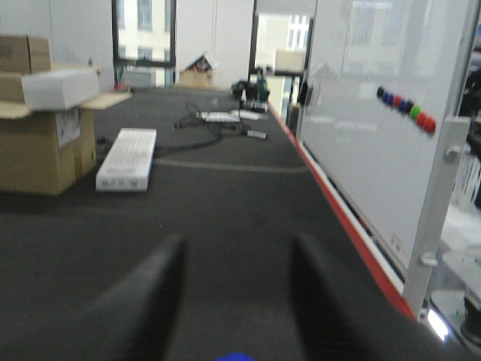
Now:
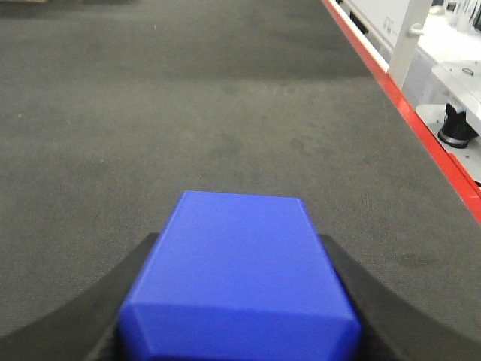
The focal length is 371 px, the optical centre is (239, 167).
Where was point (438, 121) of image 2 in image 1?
[458, 313]
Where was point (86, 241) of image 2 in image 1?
out of view
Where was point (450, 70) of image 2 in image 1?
[462, 260]
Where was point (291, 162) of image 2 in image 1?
out of view
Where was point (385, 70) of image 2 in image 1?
[400, 292]
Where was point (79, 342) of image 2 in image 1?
on the gripper
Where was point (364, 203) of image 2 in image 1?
out of view
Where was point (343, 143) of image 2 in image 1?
out of view
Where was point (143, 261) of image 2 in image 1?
on the gripper
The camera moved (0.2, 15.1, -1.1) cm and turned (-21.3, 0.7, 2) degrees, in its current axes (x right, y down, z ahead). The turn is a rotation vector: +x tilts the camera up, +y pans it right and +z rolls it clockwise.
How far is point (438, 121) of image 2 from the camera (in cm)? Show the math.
Same point in image 1: (458, 313)
Lens distortion: small
With the camera's turn undone = (458, 313) rotated by (21.3, -0.7, -2) degrees = (440, 161)
Parallax in y = 161 - 121 = 40 px
Pixels from centre = 161 - 167 = -6 px
Depth = (focal length * move down - pixels from centre * move ahead) / parallax = (371 * 15.1 - (-6) * (-1.1)) / 40 = (5602.1 - 6.6) / 40 = 5595.5 / 40 = 139.9 cm
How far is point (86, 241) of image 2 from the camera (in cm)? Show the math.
Same point in image 1: out of view, so can't triangulate
Depth: about 40.7 cm
